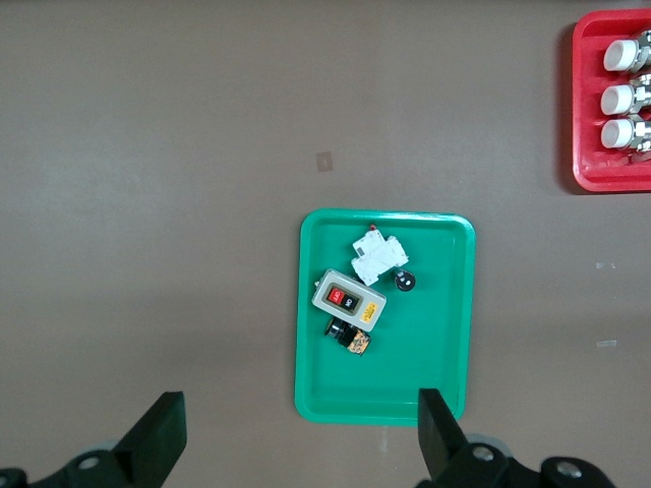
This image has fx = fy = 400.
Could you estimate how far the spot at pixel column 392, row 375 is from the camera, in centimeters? About 63 centimetres
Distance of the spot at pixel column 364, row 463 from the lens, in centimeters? About 64 centimetres
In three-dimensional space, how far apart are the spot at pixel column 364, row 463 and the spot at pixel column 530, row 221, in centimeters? About 47 centimetres
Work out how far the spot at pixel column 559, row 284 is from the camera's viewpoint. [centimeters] About 62 centimetres
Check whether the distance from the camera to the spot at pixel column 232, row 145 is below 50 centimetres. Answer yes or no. No
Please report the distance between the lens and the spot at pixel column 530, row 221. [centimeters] About 62 centimetres
